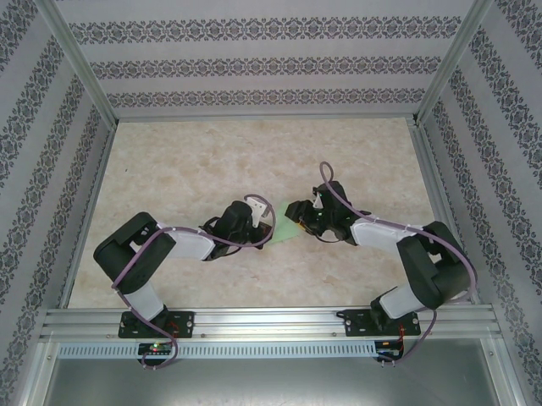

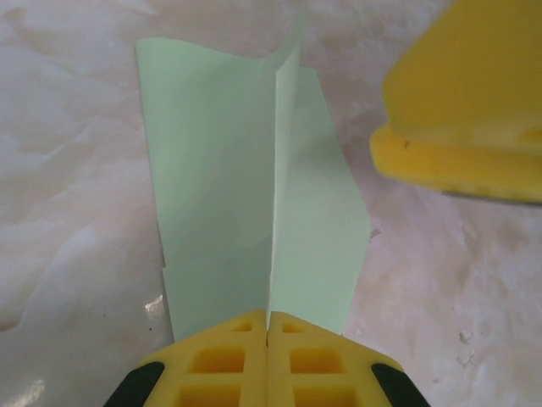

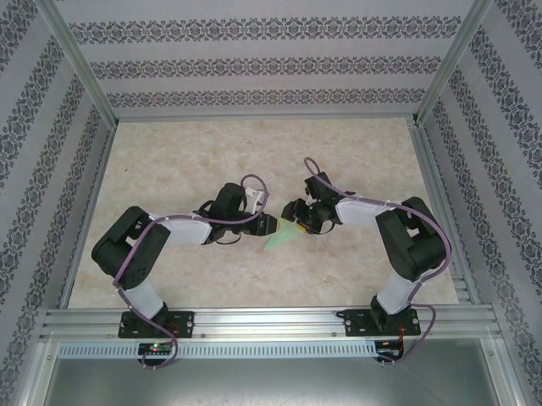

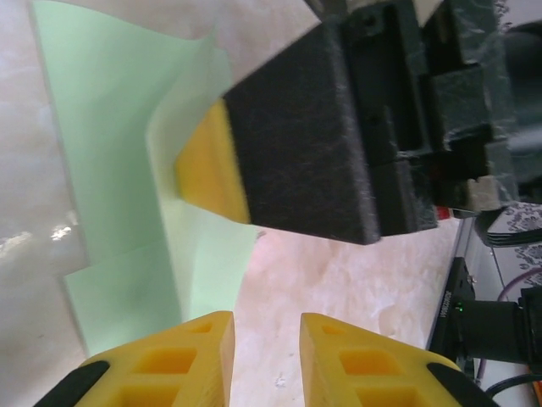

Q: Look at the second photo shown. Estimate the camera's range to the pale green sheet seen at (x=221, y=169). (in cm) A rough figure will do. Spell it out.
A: Fourteen centimetres.
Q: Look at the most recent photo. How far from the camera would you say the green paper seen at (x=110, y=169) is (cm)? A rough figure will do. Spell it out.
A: Thirteen centimetres.
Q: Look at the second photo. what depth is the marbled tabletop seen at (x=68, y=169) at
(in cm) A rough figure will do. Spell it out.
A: Eleven centimetres.
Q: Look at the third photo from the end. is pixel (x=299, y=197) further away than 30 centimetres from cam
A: No.
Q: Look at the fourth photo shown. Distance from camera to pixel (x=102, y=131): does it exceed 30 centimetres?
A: No.
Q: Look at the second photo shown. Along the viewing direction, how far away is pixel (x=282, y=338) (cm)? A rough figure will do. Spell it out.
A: Seven centimetres.
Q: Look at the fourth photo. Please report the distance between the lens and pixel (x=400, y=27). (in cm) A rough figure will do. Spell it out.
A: Eight centimetres.
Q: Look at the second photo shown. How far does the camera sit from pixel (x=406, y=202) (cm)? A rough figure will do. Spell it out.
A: Eighteen centimetres.
